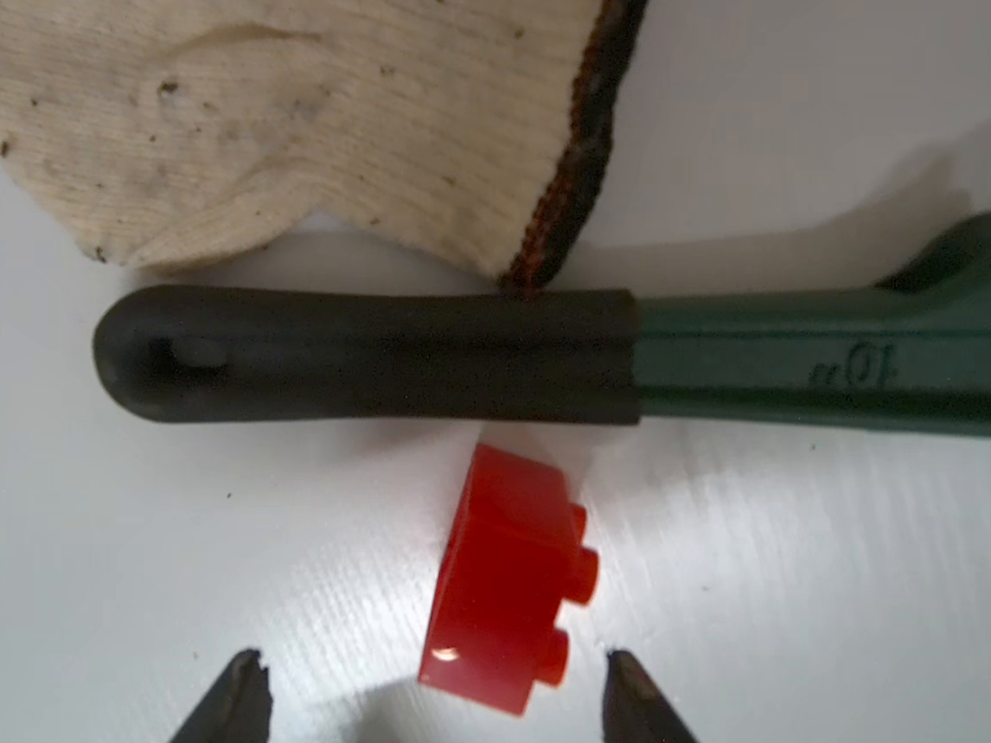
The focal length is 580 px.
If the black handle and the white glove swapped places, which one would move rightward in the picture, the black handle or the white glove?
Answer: The white glove.
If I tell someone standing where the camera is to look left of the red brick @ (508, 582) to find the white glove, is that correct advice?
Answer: Yes.
